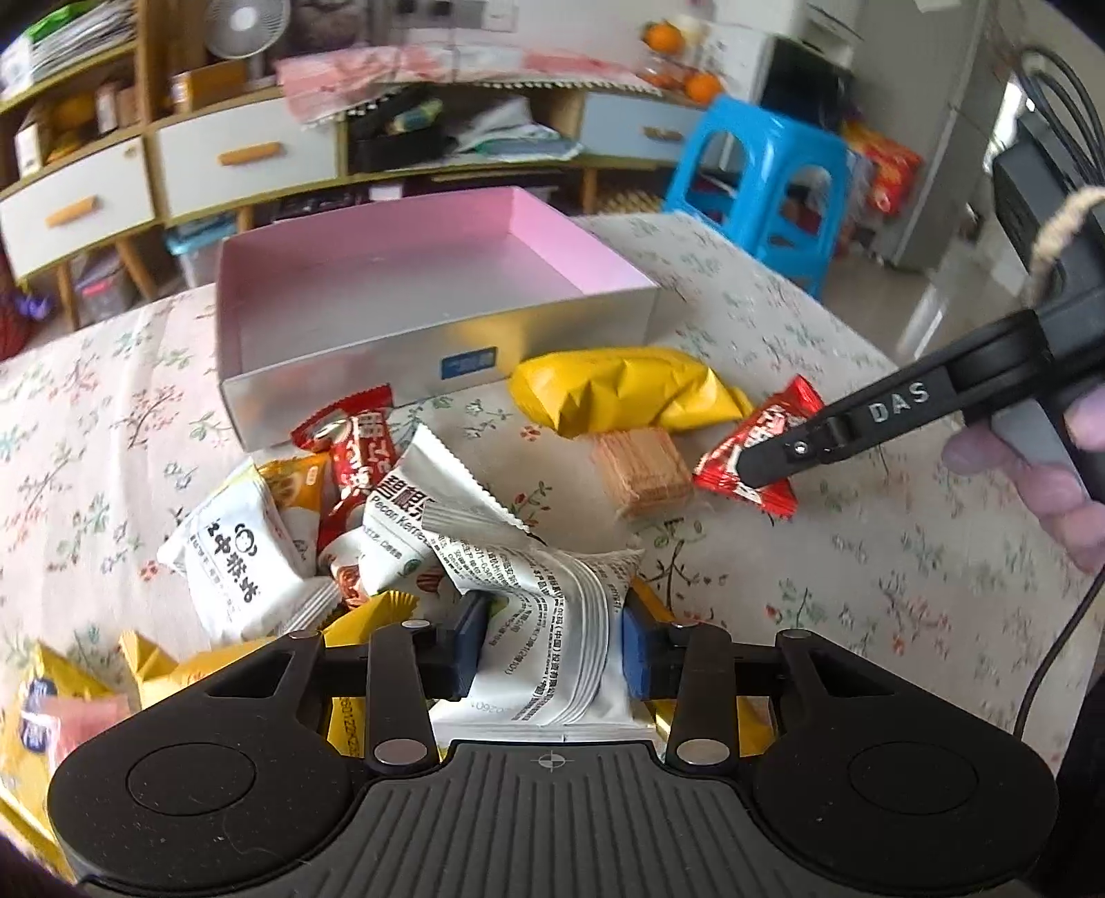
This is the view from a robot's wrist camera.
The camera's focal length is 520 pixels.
What's the yellow bag seen at 588,391's width? Roughly is fine.
Answer: 0.04 m.
Can you see whether the white packet seen at 235,553 or the yellow bag seen at 588,391 is farther from the camera?
Answer: The yellow bag.
Depth-wise, which is further back, the shallow pink box seen at 420,294 or the floral cloth seen at 926,568?
Answer: The shallow pink box.
Figure out the length of the yellow bag seen at 588,391. Roughly is fine.
Answer: 0.11 m.
So how far is the yellow bag seen at 588,391 from the white packet seen at 235,553? Roughly is fine.
Answer: 0.17 m.
